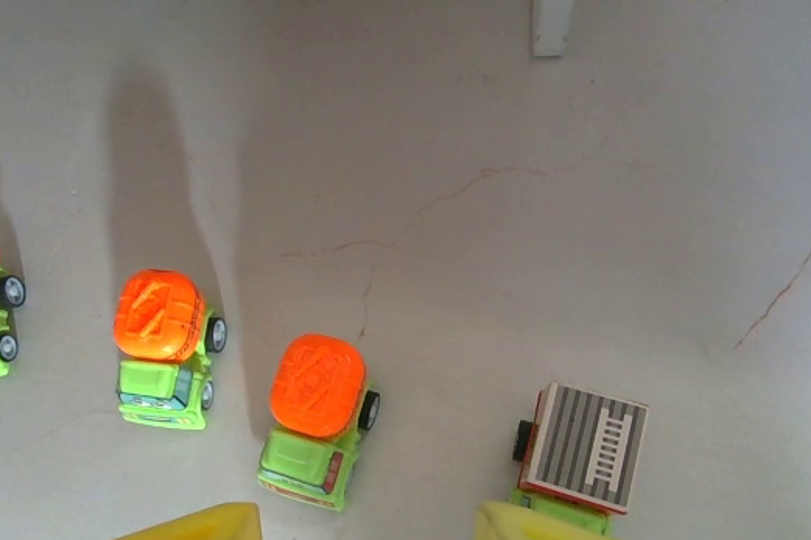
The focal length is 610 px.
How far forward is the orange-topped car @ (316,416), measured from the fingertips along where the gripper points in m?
0.075
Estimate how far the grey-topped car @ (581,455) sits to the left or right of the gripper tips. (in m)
right 0.056
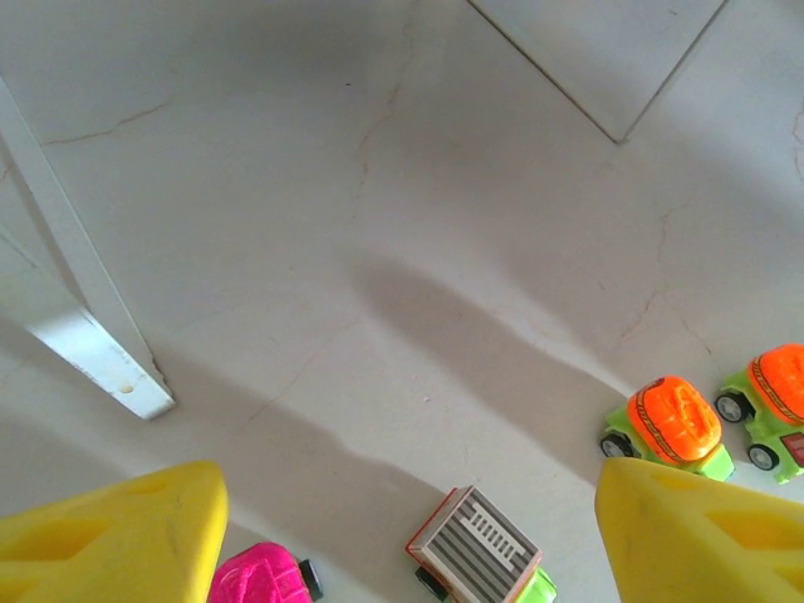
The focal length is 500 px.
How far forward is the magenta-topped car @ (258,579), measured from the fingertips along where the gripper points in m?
0.021
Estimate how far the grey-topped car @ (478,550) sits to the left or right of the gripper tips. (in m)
right 0.021
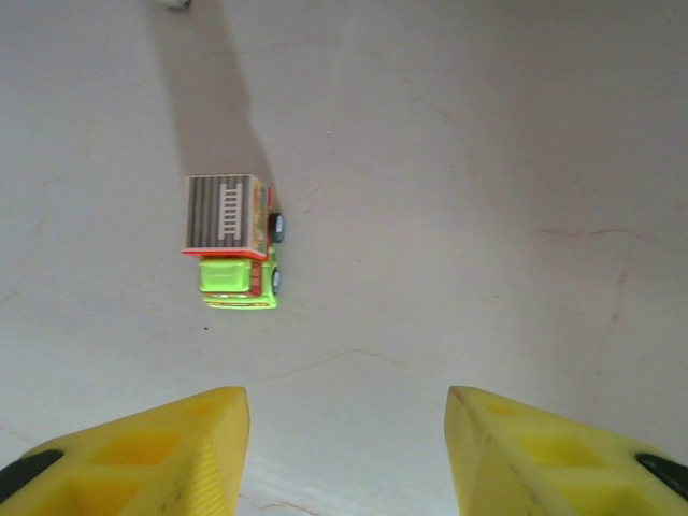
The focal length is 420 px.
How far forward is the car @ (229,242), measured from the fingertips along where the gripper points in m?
0.066
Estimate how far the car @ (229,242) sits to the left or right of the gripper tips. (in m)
left 0.042
